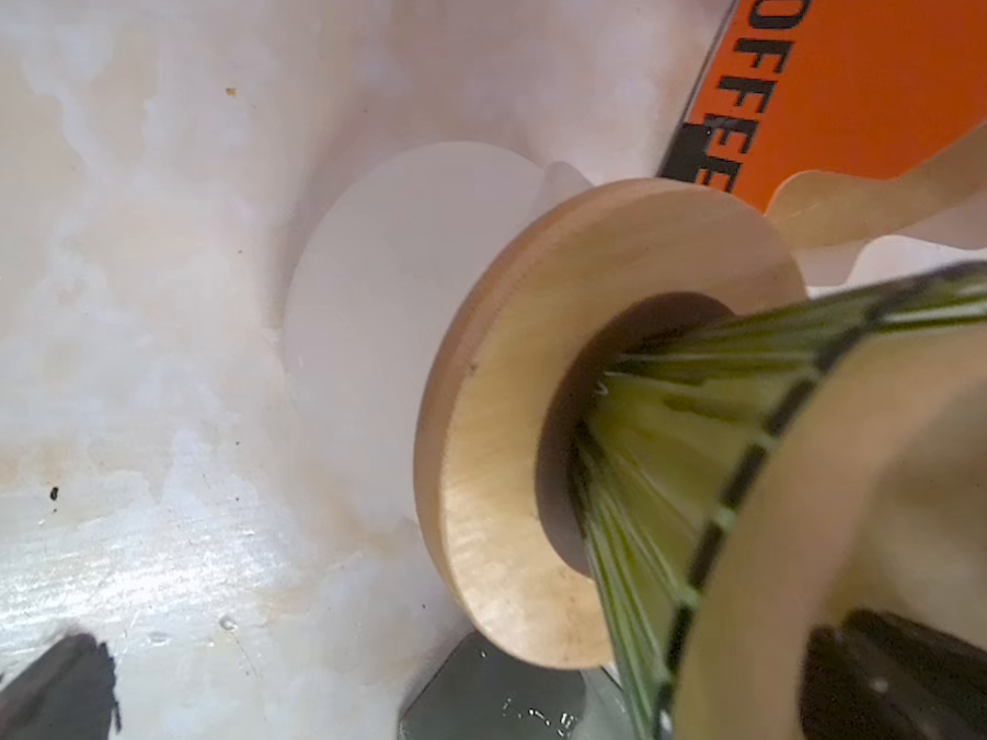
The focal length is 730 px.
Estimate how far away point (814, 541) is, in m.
0.077
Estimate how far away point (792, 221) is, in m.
0.255
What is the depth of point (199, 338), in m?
0.204
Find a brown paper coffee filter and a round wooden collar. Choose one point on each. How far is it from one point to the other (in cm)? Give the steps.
Brown paper coffee filter: pixel (932, 417), depth ≈ 7.8 cm
Round wooden collar: pixel (647, 257), depth ≈ 14.1 cm
Gap in the image plane ≈ 2.1 cm
Depth gap = 14.1 - 7.8 = 6.3 cm
Total distance = sqrt(gap in the image plane^2 + depth gap^2) = sqrt(2.1^2 + 6.3^2) = 6.6 cm
